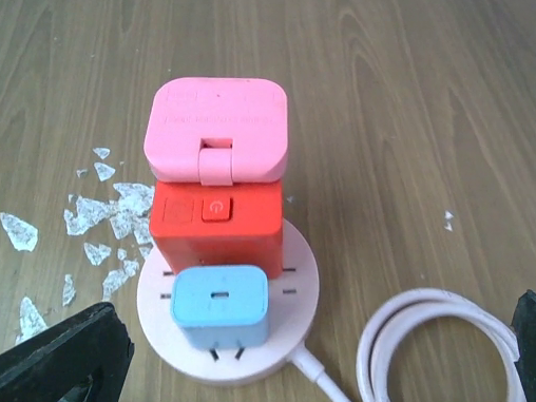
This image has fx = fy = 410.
A mislabeled point sits on the round socket although it was supposed to mark the pink plug @ (217, 130). Is the mistake an offset to the left or right?
1) right
2) left
1
A person stands across from the camera looking straight at it. To that person, is the round socket on the left or right side of the red cube @ (217, 225)?
1) left
2) right
1
